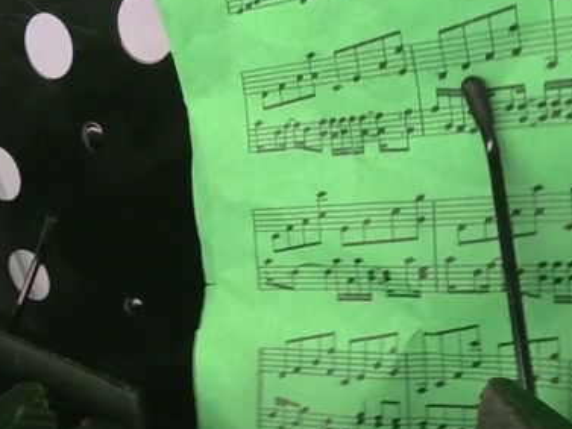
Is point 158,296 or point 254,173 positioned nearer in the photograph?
point 254,173

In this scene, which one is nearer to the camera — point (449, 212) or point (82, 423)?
point (449, 212)

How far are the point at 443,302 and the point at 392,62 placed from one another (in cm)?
6.1

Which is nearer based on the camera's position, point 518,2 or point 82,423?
point 518,2

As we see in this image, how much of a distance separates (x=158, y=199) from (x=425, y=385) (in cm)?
10.1

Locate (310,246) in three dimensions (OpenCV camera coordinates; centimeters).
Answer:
(0.6, 0.9, 18.0)

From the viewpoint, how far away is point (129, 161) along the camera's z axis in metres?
0.214

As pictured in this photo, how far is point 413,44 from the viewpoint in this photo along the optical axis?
0.155 m

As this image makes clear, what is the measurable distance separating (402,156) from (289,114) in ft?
0.110

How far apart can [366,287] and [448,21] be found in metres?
0.070

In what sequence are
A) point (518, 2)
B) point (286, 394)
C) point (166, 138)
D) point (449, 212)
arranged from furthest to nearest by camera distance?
point (166, 138) → point (286, 394) → point (449, 212) → point (518, 2)

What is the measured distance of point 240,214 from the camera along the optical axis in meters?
0.190

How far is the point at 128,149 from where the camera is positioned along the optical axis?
0.213m

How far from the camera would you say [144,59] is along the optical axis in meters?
0.200

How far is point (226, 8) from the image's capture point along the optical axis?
0.581 ft

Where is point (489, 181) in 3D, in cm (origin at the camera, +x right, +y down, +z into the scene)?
(4.7, -0.8, 15.5)

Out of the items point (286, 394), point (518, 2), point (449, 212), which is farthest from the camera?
point (286, 394)

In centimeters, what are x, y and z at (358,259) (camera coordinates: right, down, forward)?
(1.9, 1.2, 17.4)

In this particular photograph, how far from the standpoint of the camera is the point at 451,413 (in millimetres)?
165

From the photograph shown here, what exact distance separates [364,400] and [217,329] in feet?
0.160

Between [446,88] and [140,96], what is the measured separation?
99 mm

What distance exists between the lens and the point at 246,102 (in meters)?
0.182

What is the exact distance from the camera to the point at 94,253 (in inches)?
9.23
